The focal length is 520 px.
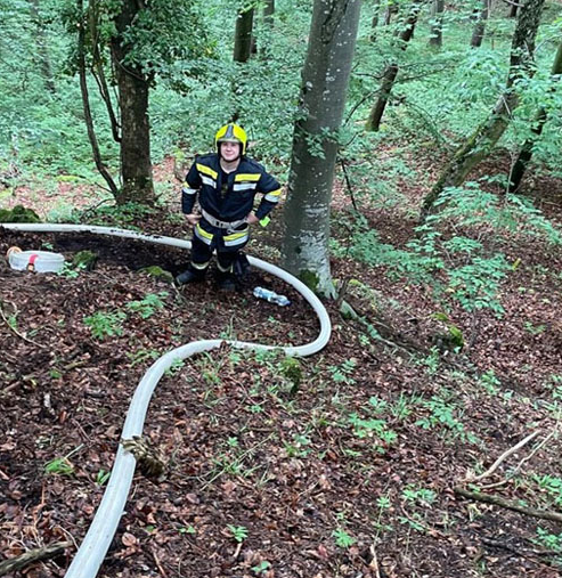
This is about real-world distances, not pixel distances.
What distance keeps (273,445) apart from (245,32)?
8817 mm

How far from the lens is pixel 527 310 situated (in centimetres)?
831

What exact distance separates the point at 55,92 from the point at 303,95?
9.08m

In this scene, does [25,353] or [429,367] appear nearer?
[25,353]

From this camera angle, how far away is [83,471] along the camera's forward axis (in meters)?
2.75

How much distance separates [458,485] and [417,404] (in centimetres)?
110

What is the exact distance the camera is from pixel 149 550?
247cm

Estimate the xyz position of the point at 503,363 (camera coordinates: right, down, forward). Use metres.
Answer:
(2.71, 0.91, 6.63)

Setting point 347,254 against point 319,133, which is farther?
point 347,254

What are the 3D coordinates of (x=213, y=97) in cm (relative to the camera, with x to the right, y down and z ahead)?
(-69, -194, 517)

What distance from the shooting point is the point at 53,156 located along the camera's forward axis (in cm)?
1168

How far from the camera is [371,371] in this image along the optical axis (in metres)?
5.04

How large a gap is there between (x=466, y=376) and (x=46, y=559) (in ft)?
15.3

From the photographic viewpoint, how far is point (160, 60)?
5.54m

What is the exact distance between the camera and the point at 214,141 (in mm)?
5114

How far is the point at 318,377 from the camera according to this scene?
4.57 metres

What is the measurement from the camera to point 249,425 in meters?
3.56

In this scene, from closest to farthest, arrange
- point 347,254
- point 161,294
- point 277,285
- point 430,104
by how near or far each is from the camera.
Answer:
point 161,294 < point 277,285 < point 347,254 < point 430,104

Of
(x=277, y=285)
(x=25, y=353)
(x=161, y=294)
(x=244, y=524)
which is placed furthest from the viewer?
(x=277, y=285)

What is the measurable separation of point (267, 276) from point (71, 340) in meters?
2.63

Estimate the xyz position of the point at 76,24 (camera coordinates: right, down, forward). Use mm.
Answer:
(-2347, -3035, 5734)

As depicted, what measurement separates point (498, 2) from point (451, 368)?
22932 millimetres

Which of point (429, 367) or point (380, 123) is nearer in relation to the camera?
point (429, 367)
